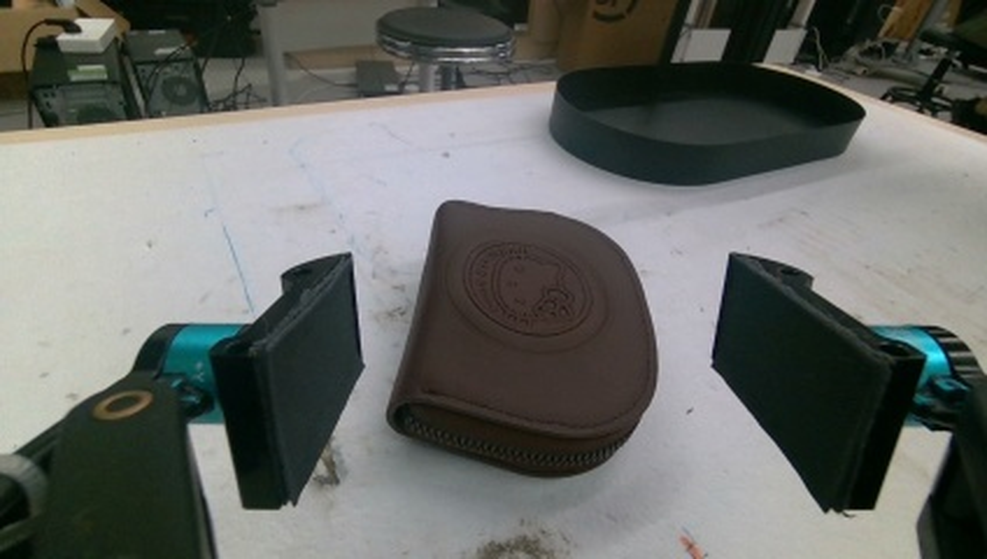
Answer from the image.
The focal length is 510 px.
> Is the 5 centimeters opening of the gripper too small for the brown pouch? Return a boolean.
true
> Taking the brown pouch as the reference point, is the black tray at (699, 115) to the right or to the left in the picture?
right
> The brown pouch doesn't move, so does the black tray at (699, 115) have to travel farther from the camera or closer to the camera to get to it?
closer
> which way does the brown pouch move in the image to get to the black tray at (699, 115), up or down?
up
